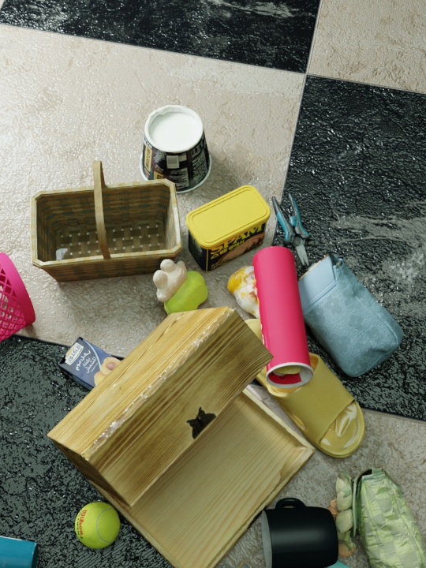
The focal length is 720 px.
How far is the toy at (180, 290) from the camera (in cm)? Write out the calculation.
Opposite edges: (168, 259), (169, 314)
True span ≈ 9.3 cm
Apparent span = √((169 − 168)² + (314 − 259)²) = 55 px
Distance = focal length × true span ÷ apparent span = 720 × 9.3 ÷ 55 = 121.7 cm
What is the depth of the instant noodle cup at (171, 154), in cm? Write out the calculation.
Opposite edges: (176, 104), (177, 191)
True span ≈ 15.8 cm
Apparent span = √((177 − 176)² + (191 − 104)²) = 87 px
Distance = focal length × true span ÷ apparent span = 720 × 15.8 ÷ 87 = 130.8 cm
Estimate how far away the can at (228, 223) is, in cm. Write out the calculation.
Opposite edges: (188, 247), (269, 204)
True span ≈ 15.7 cm
Apparent span = √((269 − 188)² + (247 − 204)²) = 92 px
Distance = focal length × true span ÷ apparent span = 720 × 15.7 ÷ 92 = 122.9 cm
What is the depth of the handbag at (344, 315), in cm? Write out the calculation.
Opposite edges: (306, 270), (382, 362)
True span ≈ 19.3 cm
Apparent span = √((382 − 306)² + (362 − 270)²) = 119 px
Distance = focal length × true span ÷ apparent span = 720 × 19.3 ÷ 119 = 116.8 cm
